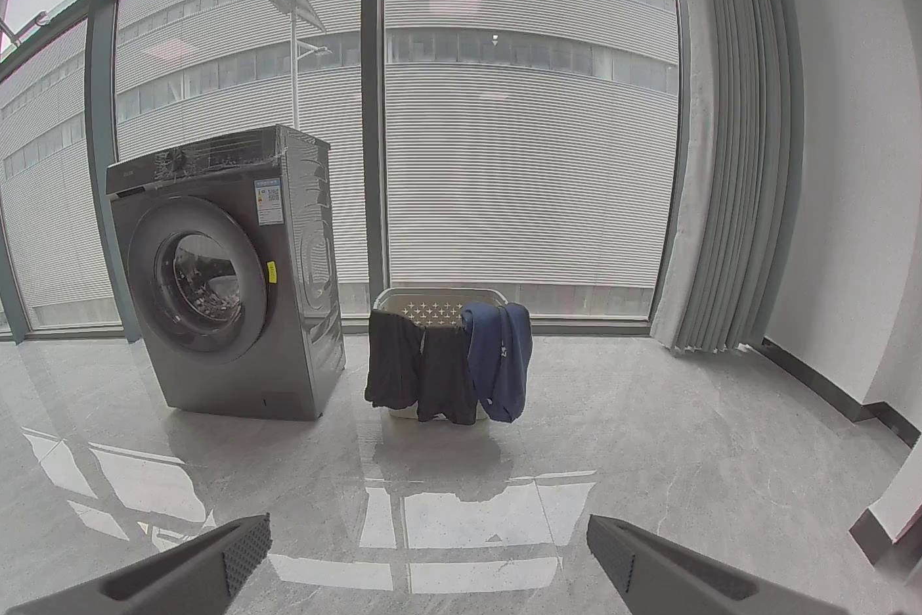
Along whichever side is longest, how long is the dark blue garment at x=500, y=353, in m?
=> 0.307
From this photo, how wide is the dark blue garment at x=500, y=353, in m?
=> 0.160
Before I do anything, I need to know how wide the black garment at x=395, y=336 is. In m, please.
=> 0.135
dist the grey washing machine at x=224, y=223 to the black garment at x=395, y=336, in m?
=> 0.512
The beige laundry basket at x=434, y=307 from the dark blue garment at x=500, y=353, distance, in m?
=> 0.342
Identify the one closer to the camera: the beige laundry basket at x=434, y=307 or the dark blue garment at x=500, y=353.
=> dark blue garment
